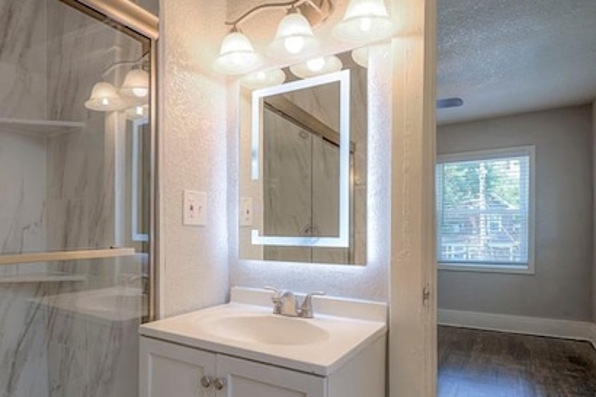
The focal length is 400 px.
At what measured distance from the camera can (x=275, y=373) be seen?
0.97 meters

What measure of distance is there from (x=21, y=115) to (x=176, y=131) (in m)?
0.75

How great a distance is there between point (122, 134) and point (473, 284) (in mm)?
4309

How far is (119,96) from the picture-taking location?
152 centimetres

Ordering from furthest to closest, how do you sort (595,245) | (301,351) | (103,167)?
1. (595,245)
2. (103,167)
3. (301,351)

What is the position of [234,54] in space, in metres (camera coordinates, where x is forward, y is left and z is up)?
(1.54, 0.24, 0.53)

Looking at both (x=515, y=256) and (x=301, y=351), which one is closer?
(x=301, y=351)

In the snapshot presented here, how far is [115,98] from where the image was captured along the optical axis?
1.53 metres

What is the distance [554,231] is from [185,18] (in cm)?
430

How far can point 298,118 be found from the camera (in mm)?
1629

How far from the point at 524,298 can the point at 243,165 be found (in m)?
3.99

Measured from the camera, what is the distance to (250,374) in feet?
3.30

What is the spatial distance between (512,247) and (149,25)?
441 cm

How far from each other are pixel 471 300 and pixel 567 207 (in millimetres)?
1338

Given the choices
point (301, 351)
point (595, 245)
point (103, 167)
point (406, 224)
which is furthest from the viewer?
point (595, 245)

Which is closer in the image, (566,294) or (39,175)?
(39,175)

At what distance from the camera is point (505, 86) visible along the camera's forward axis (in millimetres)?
3824

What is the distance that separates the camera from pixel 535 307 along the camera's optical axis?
14.4ft

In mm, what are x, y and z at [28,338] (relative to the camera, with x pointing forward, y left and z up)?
(1601, 1165, -602)

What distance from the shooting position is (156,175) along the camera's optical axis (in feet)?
4.50

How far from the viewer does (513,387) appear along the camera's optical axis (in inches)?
113

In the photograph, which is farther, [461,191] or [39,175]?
[461,191]

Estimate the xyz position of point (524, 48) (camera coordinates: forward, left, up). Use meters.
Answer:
(3.13, -1.58, 1.05)
